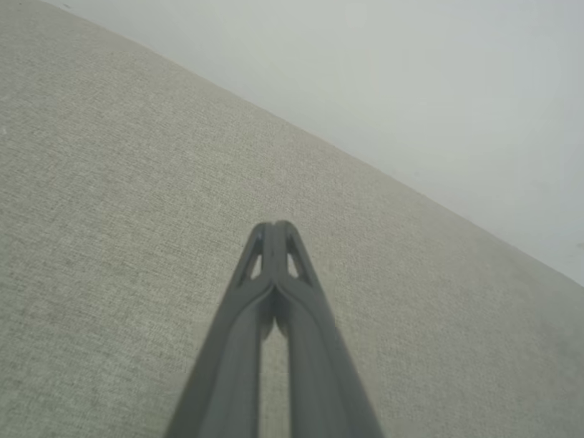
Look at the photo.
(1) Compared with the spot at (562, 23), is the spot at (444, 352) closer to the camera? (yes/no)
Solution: yes
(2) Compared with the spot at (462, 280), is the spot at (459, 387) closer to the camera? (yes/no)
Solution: yes
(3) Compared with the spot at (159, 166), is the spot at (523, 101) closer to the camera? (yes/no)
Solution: no
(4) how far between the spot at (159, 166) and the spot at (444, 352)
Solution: approximately 263mm
